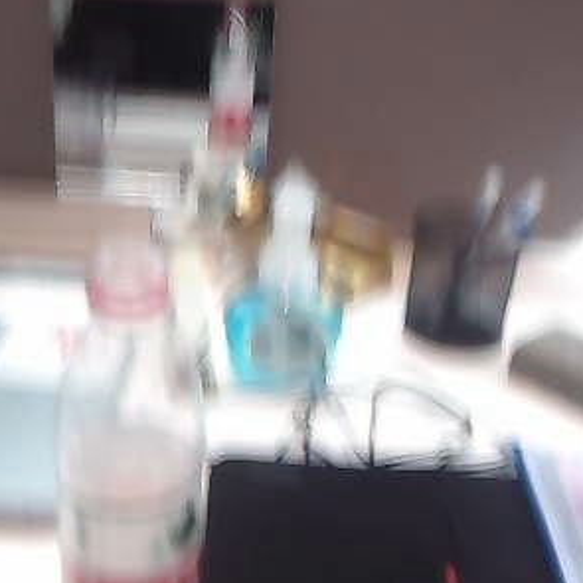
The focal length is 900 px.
To push the pen holder at pixel <459, 273> off the farther of the photo's left and right edges, which side of it do I poke, right or left?
A. left
B. right
B
Would the centre of the photo get closer to the pen holder at pixel <459, 273> if the pen holder at pixel <459, 273> were nudged slightly leftward?
A. yes
B. no
A
